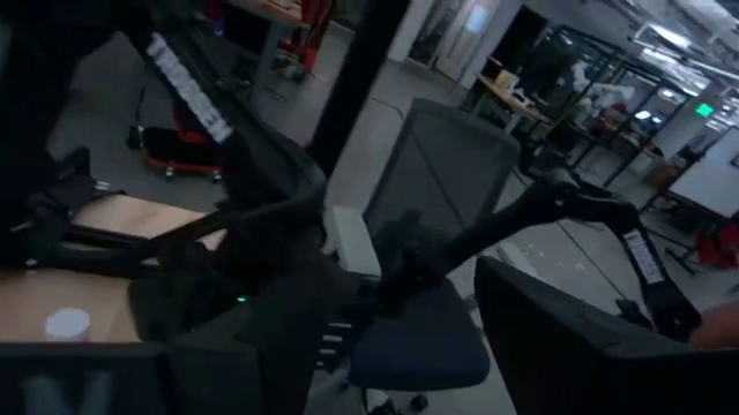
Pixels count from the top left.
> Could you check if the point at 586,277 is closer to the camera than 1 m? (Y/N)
N
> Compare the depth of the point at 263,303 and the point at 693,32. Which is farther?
It would be the point at 693,32.
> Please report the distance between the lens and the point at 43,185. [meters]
The camera is 0.46 m from the point at 43,185.
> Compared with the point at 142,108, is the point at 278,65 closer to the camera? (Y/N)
N
